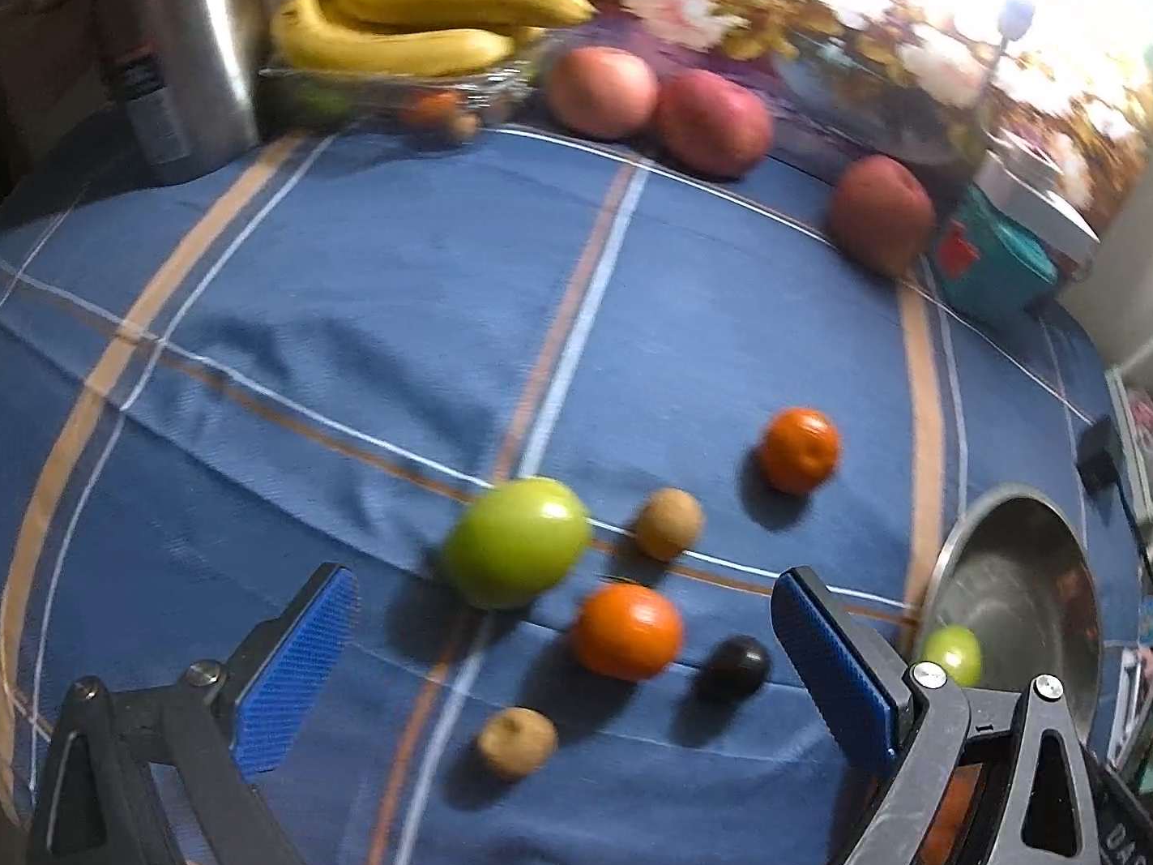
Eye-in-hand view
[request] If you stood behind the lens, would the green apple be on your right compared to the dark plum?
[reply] No.
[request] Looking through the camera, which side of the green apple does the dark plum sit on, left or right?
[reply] Right.
